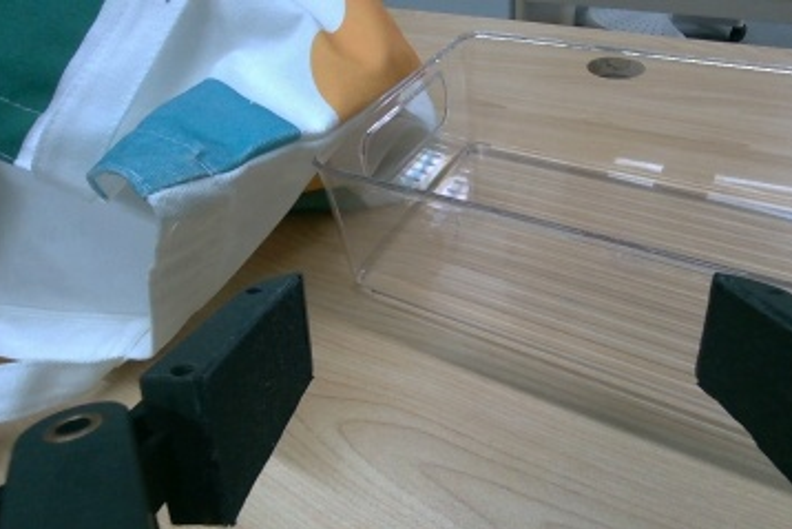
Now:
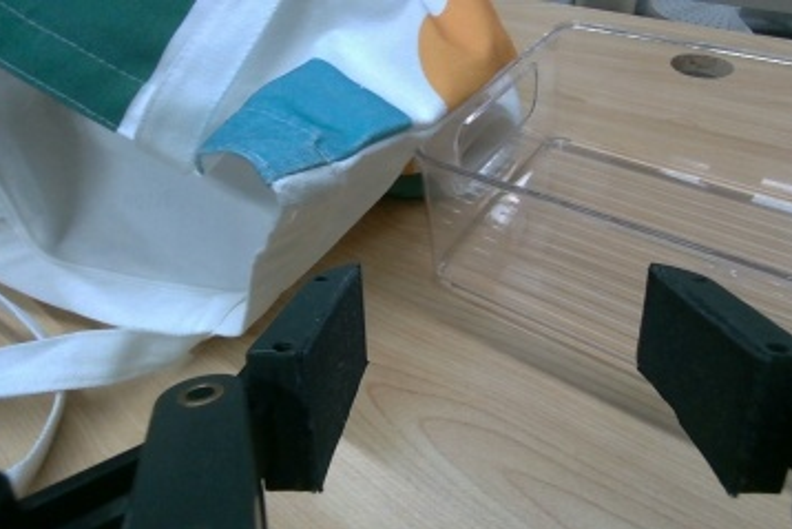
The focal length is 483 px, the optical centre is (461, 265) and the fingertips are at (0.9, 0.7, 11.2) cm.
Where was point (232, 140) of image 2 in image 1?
[111, 159]
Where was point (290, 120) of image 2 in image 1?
[175, 137]
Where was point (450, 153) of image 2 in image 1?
[355, 162]
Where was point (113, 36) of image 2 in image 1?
[4, 69]
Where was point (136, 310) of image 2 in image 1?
[47, 343]
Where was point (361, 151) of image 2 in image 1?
[247, 162]
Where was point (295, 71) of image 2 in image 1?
[188, 92]
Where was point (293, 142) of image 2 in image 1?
[171, 157]
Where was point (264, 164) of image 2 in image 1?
[139, 179]
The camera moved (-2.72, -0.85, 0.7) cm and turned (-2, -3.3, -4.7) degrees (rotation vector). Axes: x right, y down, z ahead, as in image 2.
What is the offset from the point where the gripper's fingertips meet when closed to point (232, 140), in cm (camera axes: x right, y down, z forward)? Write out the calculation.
In image 1: (111, 159)
Lens distortion: small
With the camera's turn undone = (111, 159) rotated by (2, 3.3, 4.7) degrees = (159, 119)
Parallax in x = 159 - 232 = -73 px
Pixels from centre = 159 - 461 = -302 px
Depth = (focal length · move right - pixels from centre · move ahead) / parallax = (483 · (-2.72) - (-302) · 0.7) / (-73) = (-1313.76 - (-211.4)) / (-73) = -1102.36 / (-73) = 15.1 cm
Right of the camera = (x - centre x) · depth / focal length = (232 - 461) · 15.1 / 483 = -7.2 cm
Down from the camera = (y - centre y) · depth / focal length = (140 - 265) · 15.1 / 483 = -3.9 cm
Offset = (right, down, depth) - fingertips = (-7.2, -3.9, 15.1) - (0.9, 0.7, 11.2) = (-8.1, -4.6, 3.9) cm
Between the fingers? no
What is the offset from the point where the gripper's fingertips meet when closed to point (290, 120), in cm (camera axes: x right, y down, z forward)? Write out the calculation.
In image 1: (175, 137)
Lens distortion: small
With the camera's turn undone = (175, 137) rotated by (2, 3.3, 4.7) degrees = (220, 102)
Parallax in x = 220 - 290 = -70 px
Pixels from centre = 220 - 461 = -241 px
Depth = (focal length · move right - pixels from centre · move ahead) / parallax = (483 · (-2.72) - (-241) · 0.7) / (-70) = (-1313.76 - (-168.7)) / (-70) = -1145.06 / (-70) = 16.4 cm
Right of the camera = (x - centre x) · depth / focal length = (290 - 461) · 16.4 / 483 = -5.8 cm
Down from the camera = (y - centre y) · depth / focal length = (120 - 265) · 16.4 / 483 = -4.9 cm
Offset = (right, down, depth) - fingertips = (-5.8, -4.9, 16.4) - (0.9, 0.7, 11.2) = (-6.7, -5.6, 5.2) cm
Between the fingers? no
